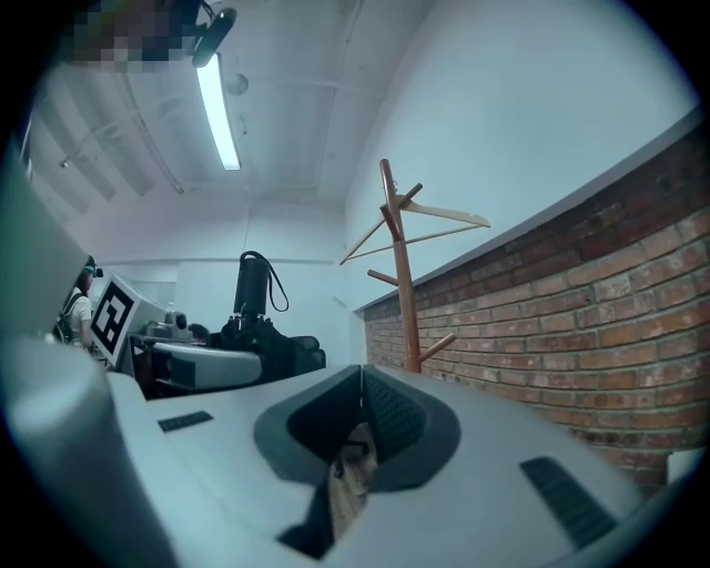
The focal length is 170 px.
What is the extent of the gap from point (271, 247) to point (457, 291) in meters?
2.261

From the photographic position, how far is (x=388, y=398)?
0.077 meters

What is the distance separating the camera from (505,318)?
48.7 cm

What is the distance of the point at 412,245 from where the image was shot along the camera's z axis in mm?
848

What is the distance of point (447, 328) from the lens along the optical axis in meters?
0.769

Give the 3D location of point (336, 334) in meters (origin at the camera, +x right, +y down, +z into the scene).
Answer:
(-0.288, 0.660, 2.048)

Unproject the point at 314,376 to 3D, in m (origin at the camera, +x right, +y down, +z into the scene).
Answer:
(-0.025, 0.053, 0.084)

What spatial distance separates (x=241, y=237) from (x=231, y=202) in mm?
746

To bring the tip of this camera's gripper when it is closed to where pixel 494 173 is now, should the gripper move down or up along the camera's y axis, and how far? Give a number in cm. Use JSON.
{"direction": "up", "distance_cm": 38.9}

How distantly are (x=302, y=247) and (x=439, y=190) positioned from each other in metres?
1.991

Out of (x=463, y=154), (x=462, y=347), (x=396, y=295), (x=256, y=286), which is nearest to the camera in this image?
(x=256, y=286)

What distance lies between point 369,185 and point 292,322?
1.768m

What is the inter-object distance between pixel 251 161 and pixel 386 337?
2.643 m

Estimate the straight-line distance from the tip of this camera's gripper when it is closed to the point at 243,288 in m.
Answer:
0.127

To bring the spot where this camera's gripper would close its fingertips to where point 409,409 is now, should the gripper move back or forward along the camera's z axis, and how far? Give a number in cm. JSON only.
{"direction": "back", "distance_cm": 4.3}

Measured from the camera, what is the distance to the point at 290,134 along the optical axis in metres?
1.435

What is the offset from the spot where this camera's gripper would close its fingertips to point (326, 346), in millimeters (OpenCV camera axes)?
(-399, 744, 1866)

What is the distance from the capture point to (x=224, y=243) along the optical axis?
1.975 meters

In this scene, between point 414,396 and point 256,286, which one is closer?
point 414,396

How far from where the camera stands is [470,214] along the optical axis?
32.8cm

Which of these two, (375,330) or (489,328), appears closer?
(489,328)

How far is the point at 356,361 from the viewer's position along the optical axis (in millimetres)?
1928

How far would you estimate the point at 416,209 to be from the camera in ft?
1.361

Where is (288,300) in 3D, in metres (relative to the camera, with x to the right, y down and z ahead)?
(-0.896, 0.227, 2.026)

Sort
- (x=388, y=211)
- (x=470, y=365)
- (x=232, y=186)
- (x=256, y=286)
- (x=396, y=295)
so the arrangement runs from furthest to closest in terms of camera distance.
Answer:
(x=232, y=186) > (x=396, y=295) > (x=470, y=365) > (x=388, y=211) > (x=256, y=286)

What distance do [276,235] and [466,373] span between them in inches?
99.61

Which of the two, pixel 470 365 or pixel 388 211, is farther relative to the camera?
pixel 470 365
